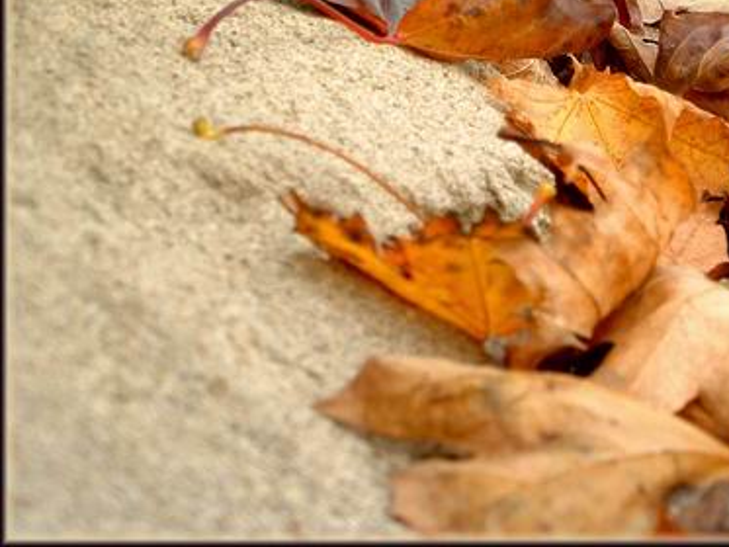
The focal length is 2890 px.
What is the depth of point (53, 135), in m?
0.827
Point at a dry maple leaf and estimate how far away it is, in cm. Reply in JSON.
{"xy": [546, 454], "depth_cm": 77.4}
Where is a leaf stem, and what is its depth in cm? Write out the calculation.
Pixel: (311, 143)
Opposite edges: (200, 118), (425, 213)
Apparent span = √((425 − 200)² + (213 − 118)²) = 244 px
True span ≈ 7.5 cm
Distance from the camera = focal length × true span ÷ apparent span = 2890 × 7.5 ÷ 244 = 88.8 cm
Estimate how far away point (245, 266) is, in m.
0.836
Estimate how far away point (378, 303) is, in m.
0.858
